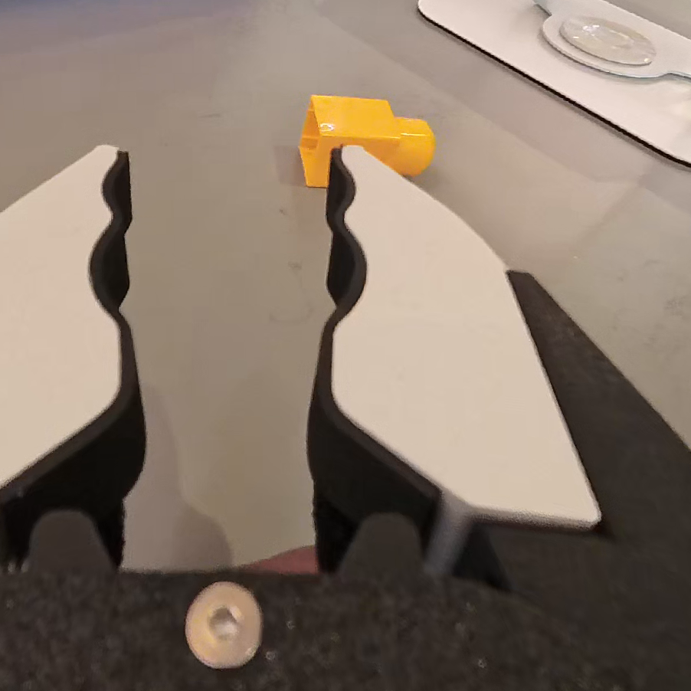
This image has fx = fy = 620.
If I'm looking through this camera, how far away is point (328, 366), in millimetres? 80 mm
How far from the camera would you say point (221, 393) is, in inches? 8.3 in
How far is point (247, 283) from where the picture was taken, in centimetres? 23.9 cm
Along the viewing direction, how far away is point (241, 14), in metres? 0.366 m
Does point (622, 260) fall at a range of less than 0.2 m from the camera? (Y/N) N
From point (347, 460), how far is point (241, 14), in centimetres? 37.6 cm
